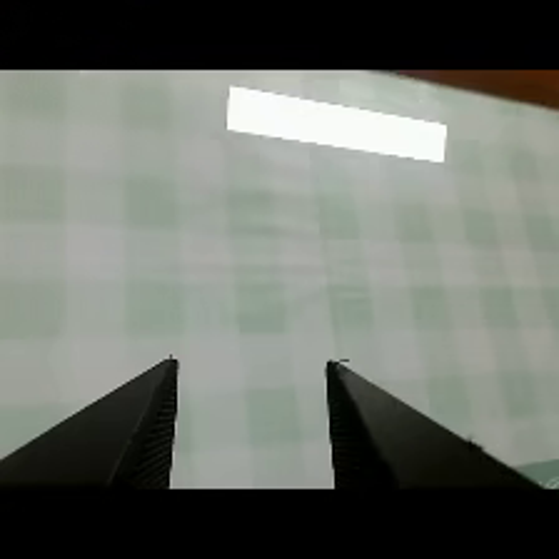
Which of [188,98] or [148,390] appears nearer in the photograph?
[148,390]

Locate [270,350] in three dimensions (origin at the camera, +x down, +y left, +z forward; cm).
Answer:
(4.3, -0.7, 41.9)

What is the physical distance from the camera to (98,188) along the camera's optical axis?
40.3 cm

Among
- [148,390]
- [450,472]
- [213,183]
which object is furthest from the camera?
[213,183]

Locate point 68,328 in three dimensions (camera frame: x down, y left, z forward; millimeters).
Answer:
(24, 118, 368)

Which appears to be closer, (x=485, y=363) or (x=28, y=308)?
(x=28, y=308)

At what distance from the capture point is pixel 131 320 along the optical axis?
0.385 m

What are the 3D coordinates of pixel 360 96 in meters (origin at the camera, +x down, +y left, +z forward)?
(-0.171, -0.089, 0.531)

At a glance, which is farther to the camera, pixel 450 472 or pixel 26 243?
pixel 26 243

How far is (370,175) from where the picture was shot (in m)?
0.508

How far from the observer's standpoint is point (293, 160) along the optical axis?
1.570 feet

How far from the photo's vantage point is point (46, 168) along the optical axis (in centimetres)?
39.2

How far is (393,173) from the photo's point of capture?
51.9 cm

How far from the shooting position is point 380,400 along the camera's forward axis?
10.2 cm

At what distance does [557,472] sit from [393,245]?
0.231 metres

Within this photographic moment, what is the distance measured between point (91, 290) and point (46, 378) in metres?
0.061

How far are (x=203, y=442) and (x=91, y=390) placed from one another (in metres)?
0.078

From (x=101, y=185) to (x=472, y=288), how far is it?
319 mm

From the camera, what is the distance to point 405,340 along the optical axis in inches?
18.52

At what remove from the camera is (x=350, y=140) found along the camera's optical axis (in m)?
0.509

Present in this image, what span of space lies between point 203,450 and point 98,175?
0.641ft

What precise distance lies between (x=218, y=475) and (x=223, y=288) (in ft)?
0.411

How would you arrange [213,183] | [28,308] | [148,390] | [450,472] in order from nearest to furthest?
[450,472]
[148,390]
[28,308]
[213,183]
